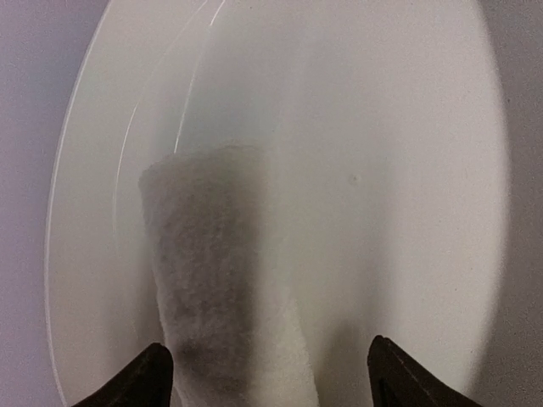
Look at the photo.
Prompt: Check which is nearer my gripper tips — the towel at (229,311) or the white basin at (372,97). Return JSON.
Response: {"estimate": "towel"}

